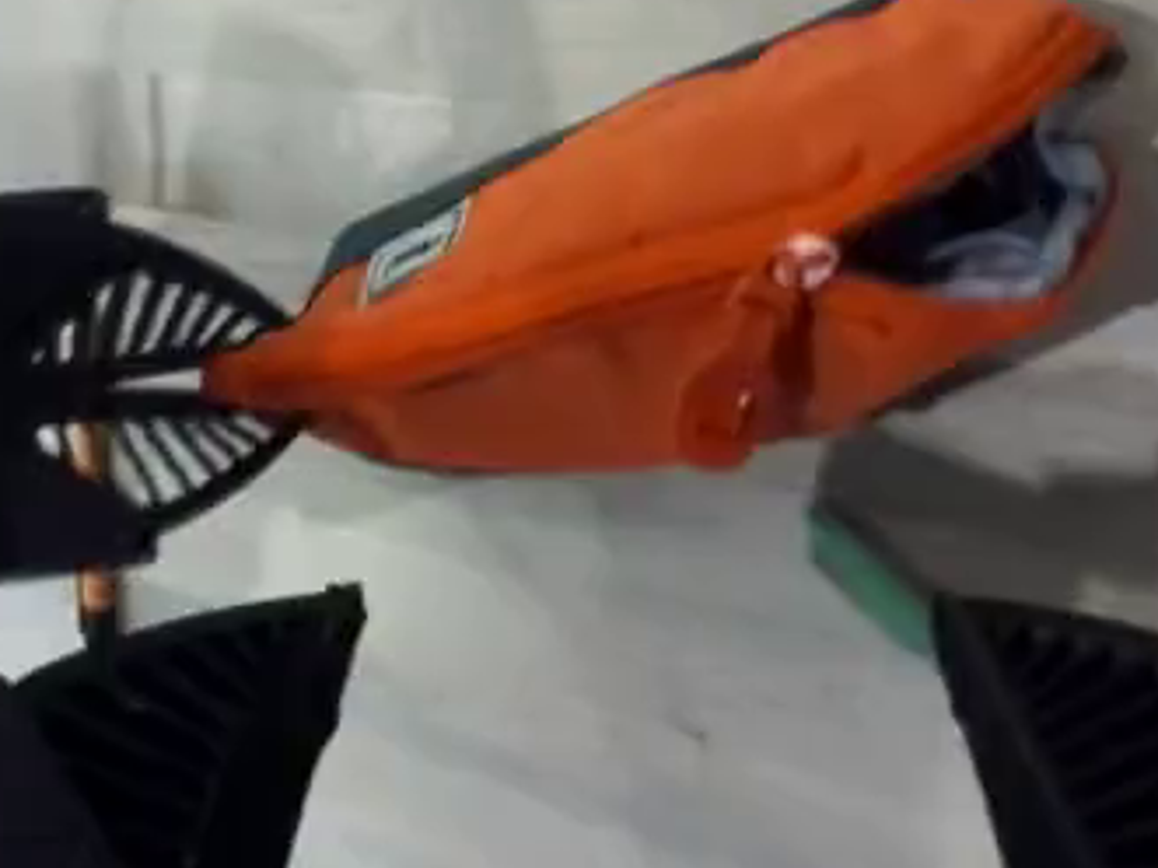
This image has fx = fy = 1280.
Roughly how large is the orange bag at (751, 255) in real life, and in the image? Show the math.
Physical size ≈ 19.2 cm
Edges: (328, 437), (1055, 125)
Size in pixels = √((1055 - 328)² + (437 - 125)²) = 791 px
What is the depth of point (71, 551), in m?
0.292
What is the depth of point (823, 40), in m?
0.259
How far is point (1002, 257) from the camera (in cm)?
24.8
